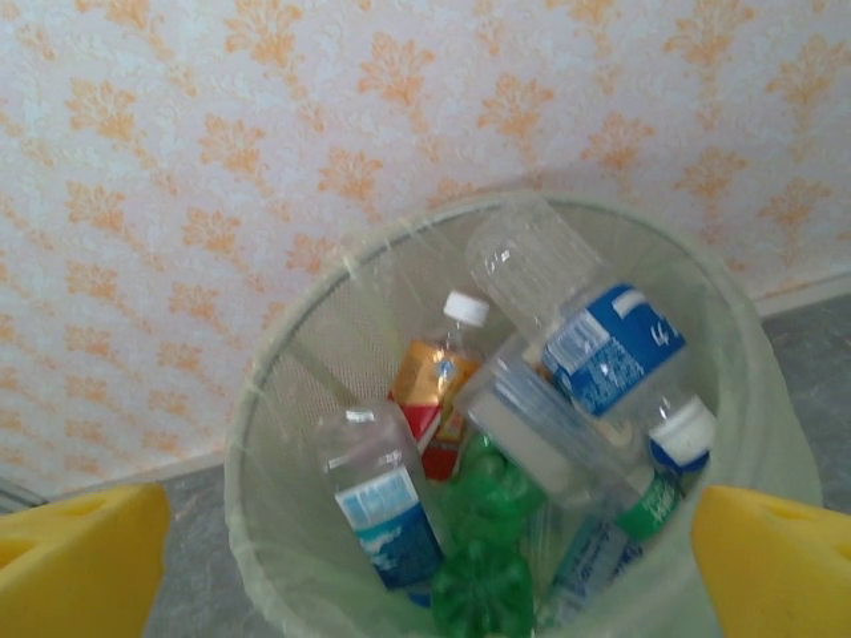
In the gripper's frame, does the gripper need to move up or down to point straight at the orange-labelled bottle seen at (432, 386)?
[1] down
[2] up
1
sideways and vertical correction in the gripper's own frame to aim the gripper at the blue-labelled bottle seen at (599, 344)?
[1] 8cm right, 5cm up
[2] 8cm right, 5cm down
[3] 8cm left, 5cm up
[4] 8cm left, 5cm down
2
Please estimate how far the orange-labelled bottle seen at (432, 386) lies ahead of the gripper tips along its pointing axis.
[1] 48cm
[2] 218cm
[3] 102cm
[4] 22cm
4
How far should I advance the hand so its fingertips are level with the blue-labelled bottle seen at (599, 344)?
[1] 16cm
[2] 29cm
1
